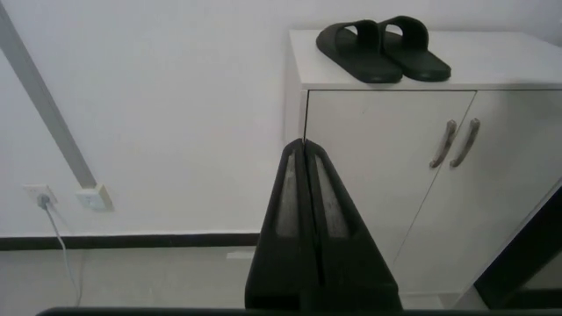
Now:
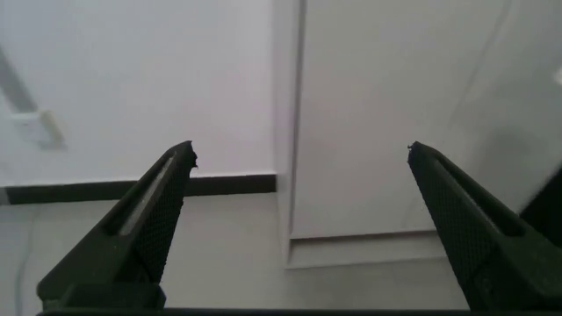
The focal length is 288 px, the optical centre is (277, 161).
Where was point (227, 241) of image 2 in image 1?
[239, 287]
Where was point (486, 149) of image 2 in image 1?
[431, 248]
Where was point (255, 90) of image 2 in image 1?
[266, 177]
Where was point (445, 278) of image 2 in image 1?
out of view
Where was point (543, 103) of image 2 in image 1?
[467, 225]
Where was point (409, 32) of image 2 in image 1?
[372, 196]
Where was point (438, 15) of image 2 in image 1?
[390, 188]
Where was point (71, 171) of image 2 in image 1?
[116, 226]
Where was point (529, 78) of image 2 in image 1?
[455, 214]
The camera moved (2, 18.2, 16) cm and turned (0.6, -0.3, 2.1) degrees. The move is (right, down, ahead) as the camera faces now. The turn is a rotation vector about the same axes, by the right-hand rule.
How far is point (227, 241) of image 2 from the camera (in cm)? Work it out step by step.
In image 1: (239, 287)
Lens distortion: small
Corrected for the turn = (239, 287) rotated by (-0.6, 0.3, -2.1) degrees = (245, 292)
Shift in y = 292 - 241 = 51 px
Pixels from centre = 292 - 161 = 131 px
Depth = (focal length × move down - pixels from centre × move ahead) / shift = (288 × 18.2 - 131 × 16) / 51 = (5241.6 - 2096) / 51 = 3145.6 / 51 = 61.7 cm
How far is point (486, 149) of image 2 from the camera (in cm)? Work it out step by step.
In image 1: (431, 248)
Lens distortion: small
Corrected for the turn = (431, 248) rotated by (-0.6, 0.3, -2.1) degrees = (437, 246)
Shift in y = 246 - 149 = 97 px
Pixels from centre = 246 - 161 = 85 px
Depth = (focal length × move down - pixels from centre × move ahead) / shift = (288 × 18.2 - 85 × 16) / 97 = (5241.6 - 1360) / 97 = 3881.6 / 97 = 40.0 cm
